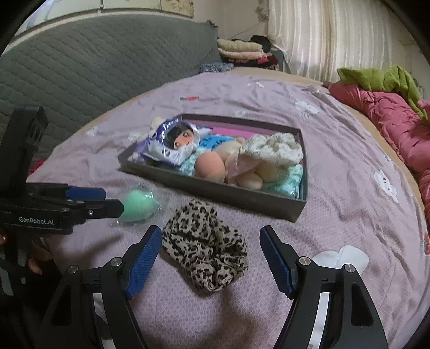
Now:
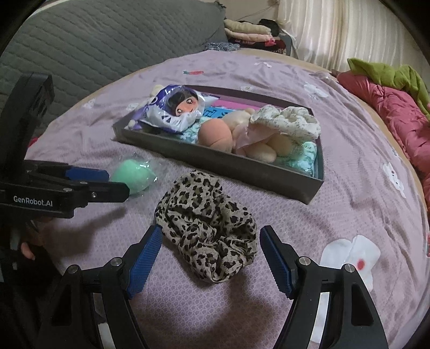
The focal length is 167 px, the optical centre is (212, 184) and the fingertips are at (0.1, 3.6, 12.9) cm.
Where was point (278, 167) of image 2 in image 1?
[264, 193]
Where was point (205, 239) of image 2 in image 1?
[203, 257]
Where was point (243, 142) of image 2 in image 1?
[234, 173]
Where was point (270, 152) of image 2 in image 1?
[257, 180]
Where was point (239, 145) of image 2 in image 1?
[230, 175]
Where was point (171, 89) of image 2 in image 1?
[169, 124]
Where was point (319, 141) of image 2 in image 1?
[305, 163]
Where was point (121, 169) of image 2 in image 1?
[129, 200]
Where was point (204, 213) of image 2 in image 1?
[202, 236]
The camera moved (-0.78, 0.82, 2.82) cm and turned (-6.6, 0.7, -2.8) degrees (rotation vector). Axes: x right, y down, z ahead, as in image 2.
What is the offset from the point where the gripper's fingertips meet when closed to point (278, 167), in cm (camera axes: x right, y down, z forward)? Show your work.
Same point in image 1: (264, 193)
Lens distortion: too large to triangulate
Estimated depth ≈ 14.9 cm
Right of the camera ≈ 6.3 cm
Down from the camera ≈ -1.5 cm
Offset = (right, down, depth) − fingertips = (6.3, -1.5, 14.9) − (0.1, 3.6, 12.9) = (6.2, -5.1, 2.0) cm
Between the fingers? no
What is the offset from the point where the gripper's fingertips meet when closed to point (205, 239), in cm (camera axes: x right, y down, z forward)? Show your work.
Same point in image 1: (203, 257)
Lens distortion: small
With the camera's turn undone = (203, 257) rotated by (6.6, -0.7, 2.8) degrees = (198, 235)
Parallax in x = 198 − 205 = -7 px, too small to triangulate
Estimated depth ≈ 12.7 cm
Right of the camera ≈ -0.6 cm
Down from the camera ≈ 4.4 cm
Offset = (right, down, depth) − fingertips = (-0.6, 4.4, 12.7) − (0.1, 3.6, 12.9) = (-0.7, 0.8, -0.2) cm
Between the fingers? yes
